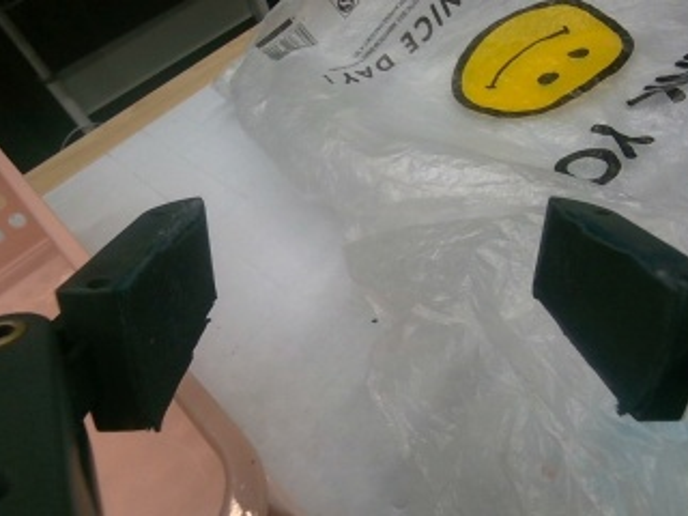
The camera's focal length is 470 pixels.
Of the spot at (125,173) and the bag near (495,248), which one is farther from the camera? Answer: The spot at (125,173).
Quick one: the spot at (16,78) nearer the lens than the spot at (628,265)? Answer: No.
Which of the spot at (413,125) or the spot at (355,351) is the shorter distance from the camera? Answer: The spot at (355,351).
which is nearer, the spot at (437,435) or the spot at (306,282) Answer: The spot at (437,435).
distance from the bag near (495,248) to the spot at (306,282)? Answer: 8.7cm.
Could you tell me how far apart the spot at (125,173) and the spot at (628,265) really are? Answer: 32.6cm.
